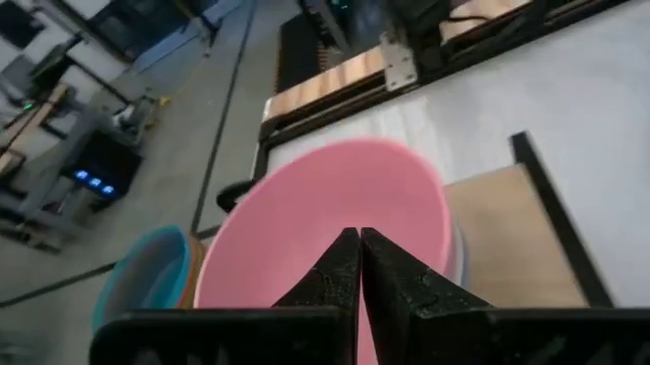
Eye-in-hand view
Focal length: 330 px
Does the pink bowl seen at 304,219 fall at a range of less than 40 centimetres from the camera? Return a boolean.

True

Locate the cyan bowl with one point.

142,279

Camera distance of the surface at 57,282 (centimeters)?

Looks like 260.8 centimetres.

